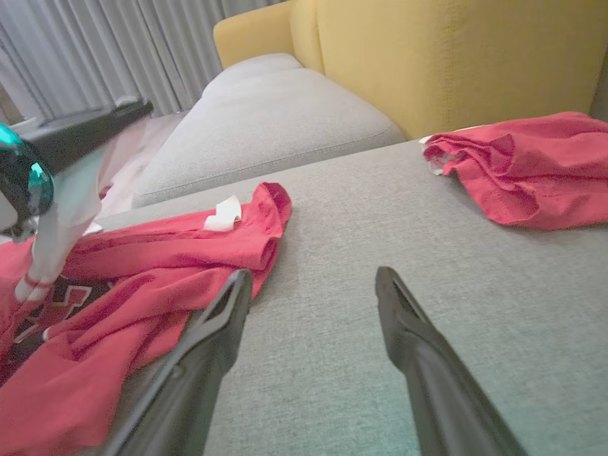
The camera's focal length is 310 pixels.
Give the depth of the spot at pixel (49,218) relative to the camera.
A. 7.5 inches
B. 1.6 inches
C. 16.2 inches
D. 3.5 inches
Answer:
A
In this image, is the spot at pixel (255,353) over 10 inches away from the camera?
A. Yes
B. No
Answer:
B
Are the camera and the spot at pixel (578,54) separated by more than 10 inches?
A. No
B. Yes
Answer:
B
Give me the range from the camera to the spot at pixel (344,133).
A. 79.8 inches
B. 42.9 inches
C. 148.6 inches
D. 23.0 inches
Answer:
D
